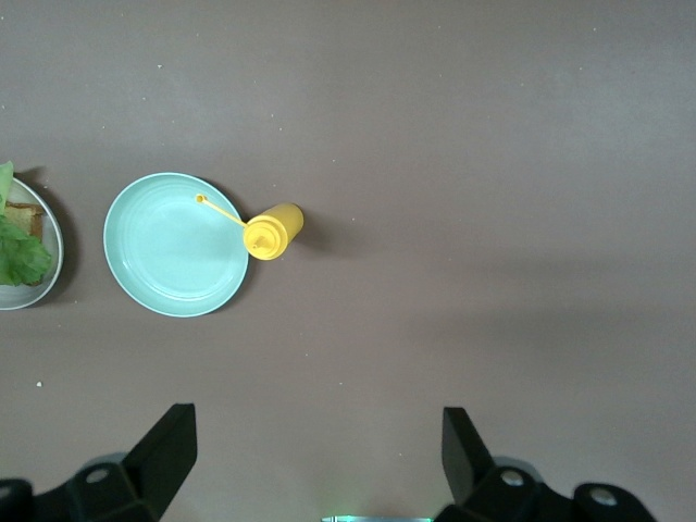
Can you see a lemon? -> Nope
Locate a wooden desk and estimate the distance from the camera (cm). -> The camera can't see the wooden desk from here.
